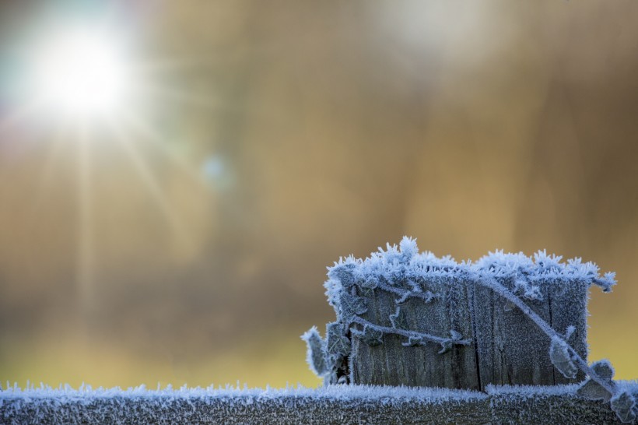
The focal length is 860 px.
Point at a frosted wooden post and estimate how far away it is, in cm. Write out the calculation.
Location: (453, 319)
Edges: (304, 335), (612, 284)
Size in the image = sqrt((612 - 304)**2 + (335 - 284)**2) = 312 px
True size ~ 13.6 cm
Distance = focal length * true size / size in the image = 860 * 13.6 / 312 = 37.5 cm
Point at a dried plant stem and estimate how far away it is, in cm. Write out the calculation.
Location: (545, 328)
Edges: (479, 279), (615, 392)
Size in the image = sqrt((615 - 479)**2 + (392 - 279)**2) = 177 px
True size ~ 7.6 cm
Distance = focal length * true size / size in the image = 860 * 7.6 / 177 = 36.9 cm
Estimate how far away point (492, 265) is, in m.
0.38
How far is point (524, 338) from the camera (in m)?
0.37
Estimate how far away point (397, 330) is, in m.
0.37
